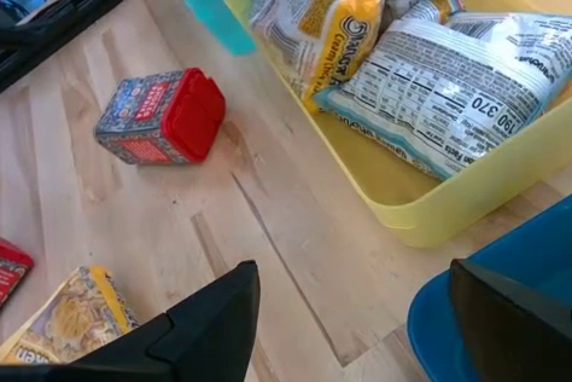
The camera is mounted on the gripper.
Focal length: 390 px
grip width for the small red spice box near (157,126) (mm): 96
